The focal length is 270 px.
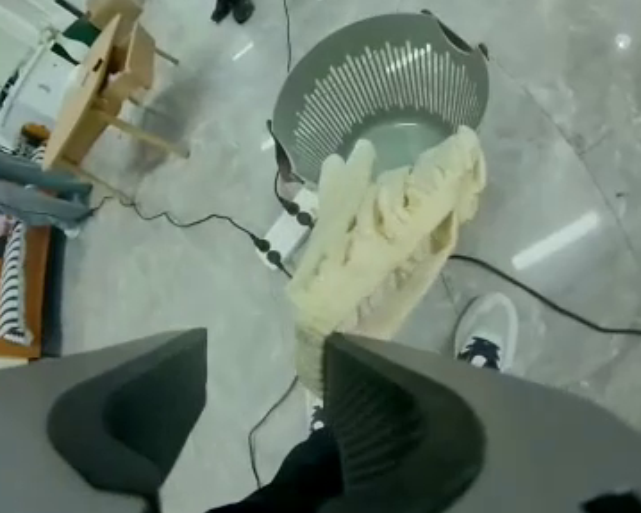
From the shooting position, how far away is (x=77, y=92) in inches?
27.05

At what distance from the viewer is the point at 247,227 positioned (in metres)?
0.795

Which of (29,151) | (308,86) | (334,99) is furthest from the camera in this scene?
(29,151)

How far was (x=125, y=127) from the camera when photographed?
75.8 centimetres

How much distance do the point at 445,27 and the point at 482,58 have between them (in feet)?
0.353

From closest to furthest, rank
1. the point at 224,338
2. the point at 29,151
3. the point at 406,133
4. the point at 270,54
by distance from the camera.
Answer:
the point at 406,133 → the point at 224,338 → the point at 270,54 → the point at 29,151

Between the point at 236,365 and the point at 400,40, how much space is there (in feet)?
2.857

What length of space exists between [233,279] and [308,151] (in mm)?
460

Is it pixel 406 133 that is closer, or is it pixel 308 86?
pixel 308 86

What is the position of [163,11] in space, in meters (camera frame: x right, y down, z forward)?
(-1.450, -2.345, 1.645)

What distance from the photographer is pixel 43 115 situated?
1.399 metres

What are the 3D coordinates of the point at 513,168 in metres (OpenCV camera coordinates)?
(0.434, -0.172, 0.534)

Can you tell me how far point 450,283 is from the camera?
0.569 meters

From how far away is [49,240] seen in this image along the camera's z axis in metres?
1.262

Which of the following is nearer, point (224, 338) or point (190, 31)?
point (224, 338)

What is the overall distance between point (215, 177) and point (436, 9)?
0.951m

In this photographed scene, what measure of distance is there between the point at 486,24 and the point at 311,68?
59.9 cm

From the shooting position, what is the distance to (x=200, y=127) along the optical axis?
98.4 centimetres

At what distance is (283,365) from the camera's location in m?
0.686

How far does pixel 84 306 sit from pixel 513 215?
1.832 m

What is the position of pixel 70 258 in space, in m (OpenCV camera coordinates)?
(-1.654, 0.091, 1.362)

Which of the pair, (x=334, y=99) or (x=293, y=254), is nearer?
(x=334, y=99)

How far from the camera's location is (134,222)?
1.074 m
